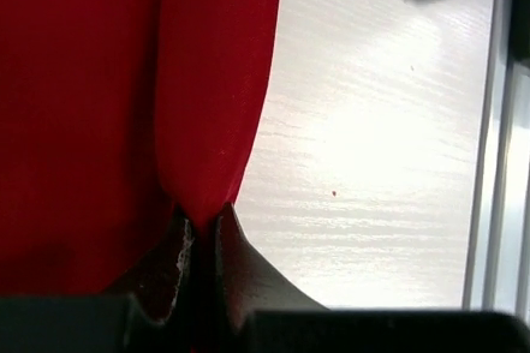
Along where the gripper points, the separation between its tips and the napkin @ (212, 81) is 3.4 cm.
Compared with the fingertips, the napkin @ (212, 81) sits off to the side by 0.3 cm to the right.
